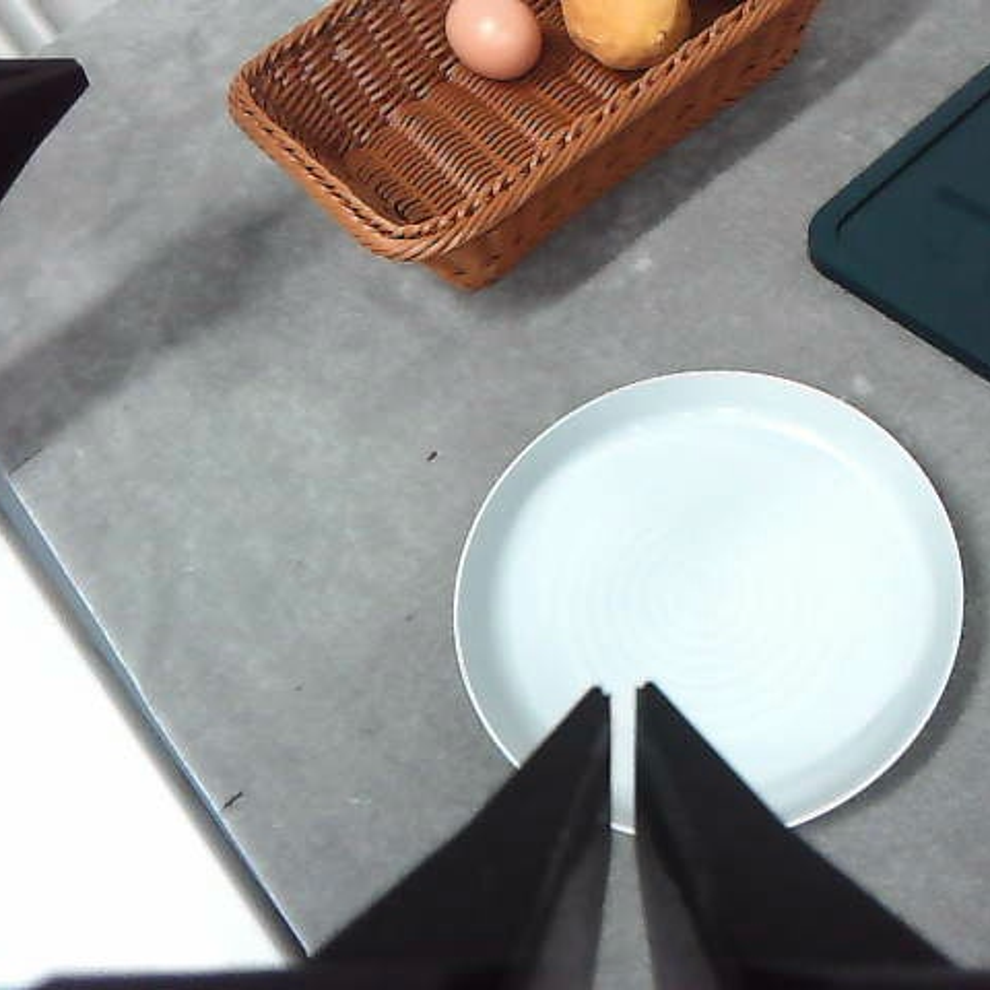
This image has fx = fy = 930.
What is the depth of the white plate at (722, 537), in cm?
33.9
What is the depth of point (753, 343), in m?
0.41
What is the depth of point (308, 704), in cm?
36.6
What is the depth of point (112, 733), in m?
0.38
